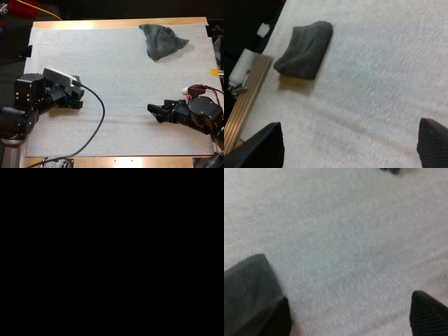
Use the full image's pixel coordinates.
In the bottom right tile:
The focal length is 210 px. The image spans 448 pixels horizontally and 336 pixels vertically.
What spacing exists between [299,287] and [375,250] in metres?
0.178

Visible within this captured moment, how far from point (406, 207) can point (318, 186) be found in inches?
8.45

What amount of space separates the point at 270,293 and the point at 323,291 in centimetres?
9.9

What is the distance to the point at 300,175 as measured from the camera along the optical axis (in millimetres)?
513

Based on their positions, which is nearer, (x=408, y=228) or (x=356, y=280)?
(x=356, y=280)

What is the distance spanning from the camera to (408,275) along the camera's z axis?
0.449 metres

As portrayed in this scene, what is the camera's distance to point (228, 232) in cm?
44.2

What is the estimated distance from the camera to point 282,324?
91 mm

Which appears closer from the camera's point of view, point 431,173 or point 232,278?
point 232,278

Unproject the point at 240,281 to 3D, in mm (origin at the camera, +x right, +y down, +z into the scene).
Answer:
(-177, 45, 379)

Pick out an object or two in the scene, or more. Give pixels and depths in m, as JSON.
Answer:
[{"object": "folded towel", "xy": [248, 284], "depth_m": 0.379}]

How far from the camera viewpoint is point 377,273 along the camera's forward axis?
1.455ft

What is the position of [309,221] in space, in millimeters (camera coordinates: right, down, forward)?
(-68, -75, 471)

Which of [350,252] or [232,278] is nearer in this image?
[232,278]

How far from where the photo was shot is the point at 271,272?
0.394 meters

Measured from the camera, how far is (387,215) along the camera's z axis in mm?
499

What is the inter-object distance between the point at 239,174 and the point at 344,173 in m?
0.246

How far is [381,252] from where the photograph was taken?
0.463 m
